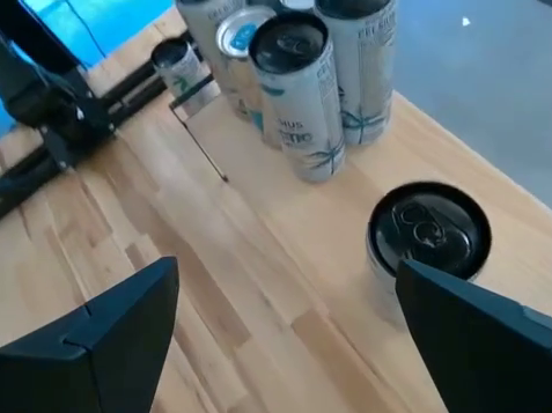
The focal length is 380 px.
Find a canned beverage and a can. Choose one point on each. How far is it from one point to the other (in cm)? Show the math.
Canned beverage: at (292, 50), depth ~ 24.4 cm
Can: at (359, 21), depth ~ 24.1 cm
Difference across the image ~ 4.6 cm
Depth difference = 24.4 - 24.1 = 0.3 cm
Distance = sqrt(difference across the image**2 + depth difference**2) = sqrt(4.6**2 + 0.3**2) = 4.6 cm
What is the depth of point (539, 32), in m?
1.477
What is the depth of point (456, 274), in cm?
16.6
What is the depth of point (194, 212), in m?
0.573
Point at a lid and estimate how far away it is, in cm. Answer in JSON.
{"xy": [428, 227], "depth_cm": 17.6}
